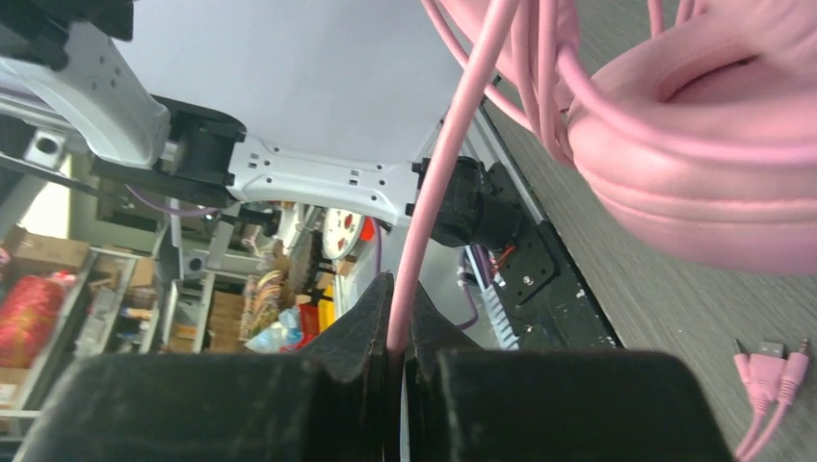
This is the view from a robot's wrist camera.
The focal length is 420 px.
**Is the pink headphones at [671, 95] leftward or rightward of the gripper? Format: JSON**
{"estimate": "right"}

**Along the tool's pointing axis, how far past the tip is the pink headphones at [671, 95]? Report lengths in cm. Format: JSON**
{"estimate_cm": 1.7}

